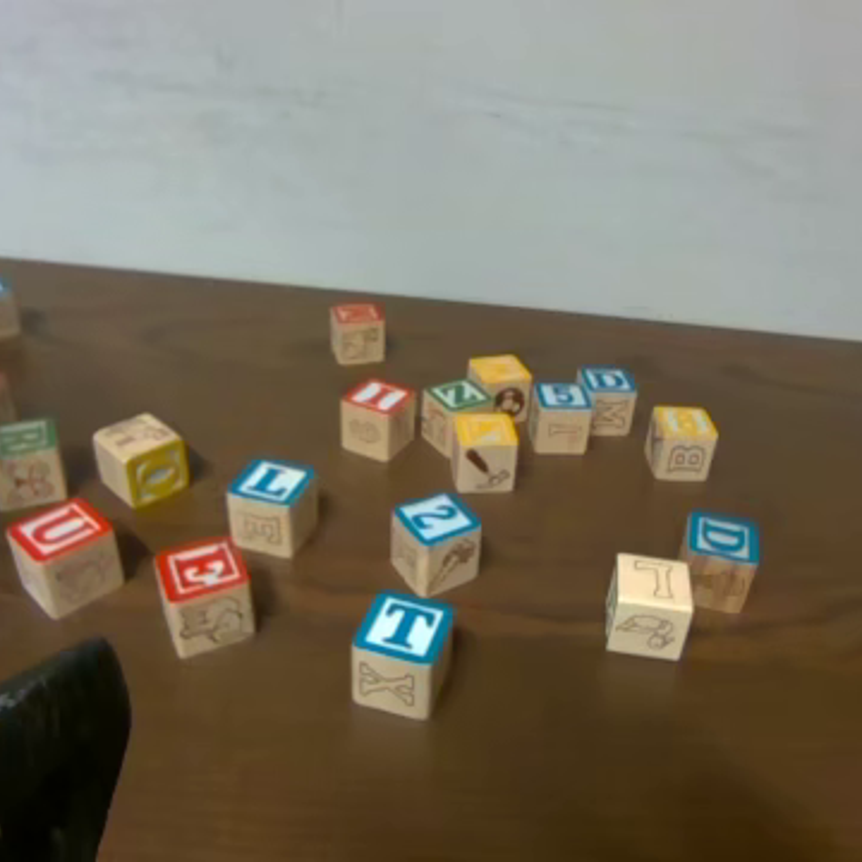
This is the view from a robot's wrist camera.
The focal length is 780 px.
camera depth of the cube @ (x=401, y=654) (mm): 272
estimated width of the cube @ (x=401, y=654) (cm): 3
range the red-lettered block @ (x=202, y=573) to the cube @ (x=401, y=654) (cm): 9
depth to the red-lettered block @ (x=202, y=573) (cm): 30
